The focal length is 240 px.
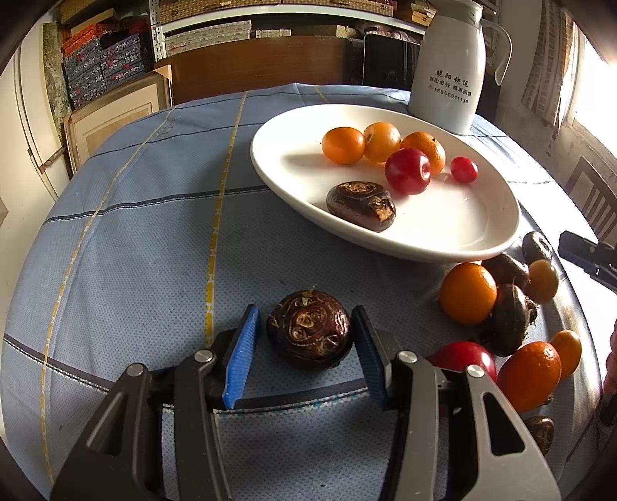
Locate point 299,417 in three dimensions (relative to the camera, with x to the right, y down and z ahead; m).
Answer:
(-0.003, 0.078, 0.094)

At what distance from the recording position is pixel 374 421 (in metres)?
0.091

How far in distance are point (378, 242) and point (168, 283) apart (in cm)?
13.1

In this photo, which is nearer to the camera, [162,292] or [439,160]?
[162,292]

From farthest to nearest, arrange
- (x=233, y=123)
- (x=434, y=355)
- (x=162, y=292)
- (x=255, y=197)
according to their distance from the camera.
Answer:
1. (x=233, y=123)
2. (x=255, y=197)
3. (x=162, y=292)
4. (x=434, y=355)

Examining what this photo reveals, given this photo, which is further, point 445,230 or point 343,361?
point 445,230

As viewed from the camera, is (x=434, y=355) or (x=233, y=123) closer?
(x=434, y=355)

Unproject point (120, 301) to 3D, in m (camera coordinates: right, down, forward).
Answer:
(-0.129, 0.033, 0.125)

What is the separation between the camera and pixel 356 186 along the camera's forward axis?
5.79 inches

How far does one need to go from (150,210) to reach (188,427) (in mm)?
197

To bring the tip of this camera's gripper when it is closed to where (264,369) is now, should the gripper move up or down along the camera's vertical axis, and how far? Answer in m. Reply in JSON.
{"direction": "down", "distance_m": 0.024}

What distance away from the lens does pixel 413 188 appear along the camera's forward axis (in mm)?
166

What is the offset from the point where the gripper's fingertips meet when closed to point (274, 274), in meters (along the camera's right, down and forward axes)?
(-0.019, -0.022, 0.014)

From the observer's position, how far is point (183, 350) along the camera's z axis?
11.1cm

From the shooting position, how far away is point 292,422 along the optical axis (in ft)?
0.301

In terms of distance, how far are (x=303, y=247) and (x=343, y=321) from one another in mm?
65

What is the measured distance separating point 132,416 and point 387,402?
3.15 inches

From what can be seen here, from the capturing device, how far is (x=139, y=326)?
11.7 cm

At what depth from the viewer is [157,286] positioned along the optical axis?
5.30 inches

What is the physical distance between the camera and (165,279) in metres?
0.139

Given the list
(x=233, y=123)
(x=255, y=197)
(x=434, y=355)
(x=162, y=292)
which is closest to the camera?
(x=434, y=355)

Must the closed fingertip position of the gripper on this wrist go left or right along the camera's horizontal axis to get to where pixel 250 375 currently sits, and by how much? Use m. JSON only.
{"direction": "left", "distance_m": 0.028}

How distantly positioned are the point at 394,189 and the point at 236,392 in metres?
0.179

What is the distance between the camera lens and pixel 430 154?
17.6 centimetres

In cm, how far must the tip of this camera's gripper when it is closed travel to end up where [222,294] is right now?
5.0

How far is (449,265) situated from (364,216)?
78 mm

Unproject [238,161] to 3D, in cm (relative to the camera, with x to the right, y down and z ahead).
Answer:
(-7.0, -9.6, 22.7)
